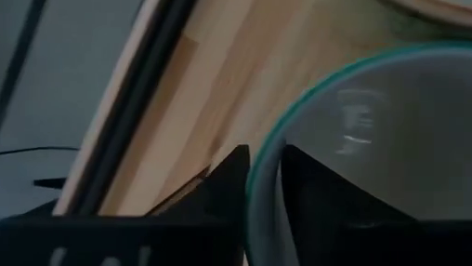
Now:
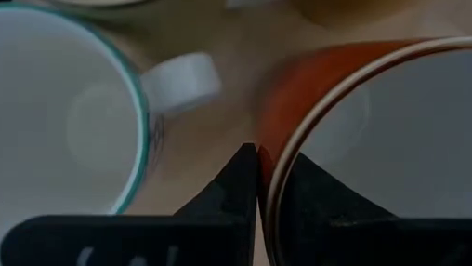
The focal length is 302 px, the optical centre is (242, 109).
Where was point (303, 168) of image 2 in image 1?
on the gripper
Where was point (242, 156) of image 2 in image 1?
on the gripper
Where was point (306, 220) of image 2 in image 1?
on the gripper
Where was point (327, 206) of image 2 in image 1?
on the gripper
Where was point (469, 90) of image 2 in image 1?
out of view
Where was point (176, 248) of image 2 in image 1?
on the gripper
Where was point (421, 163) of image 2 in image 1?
out of view
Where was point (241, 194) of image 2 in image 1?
on the gripper
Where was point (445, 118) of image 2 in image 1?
out of view
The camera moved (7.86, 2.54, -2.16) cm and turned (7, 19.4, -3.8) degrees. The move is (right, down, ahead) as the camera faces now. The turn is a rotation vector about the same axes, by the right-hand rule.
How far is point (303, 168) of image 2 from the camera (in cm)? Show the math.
Match in image 1: it moves with the camera, so can't triangulate
Depth by eye ≈ 8.4 cm
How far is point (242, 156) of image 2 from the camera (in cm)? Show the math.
Match in image 1: it moves with the camera, so can't triangulate
Depth by eye ≈ 9.4 cm
